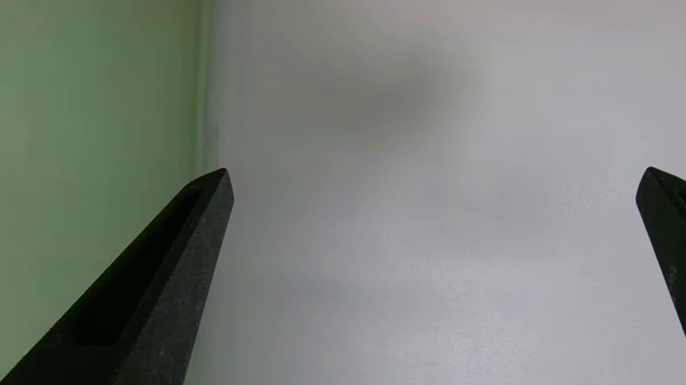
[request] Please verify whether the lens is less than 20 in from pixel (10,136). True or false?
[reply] true
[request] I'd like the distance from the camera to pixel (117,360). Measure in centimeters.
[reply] Roughly 7.1 cm.
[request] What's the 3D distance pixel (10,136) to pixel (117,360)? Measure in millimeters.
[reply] Estimated: 221 mm.
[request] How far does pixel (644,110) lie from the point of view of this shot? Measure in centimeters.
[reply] Roughly 24.4 cm from the viewpoint.
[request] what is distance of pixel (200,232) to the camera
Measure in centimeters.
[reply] Looks like 10.1 cm.
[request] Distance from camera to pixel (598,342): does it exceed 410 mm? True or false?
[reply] false
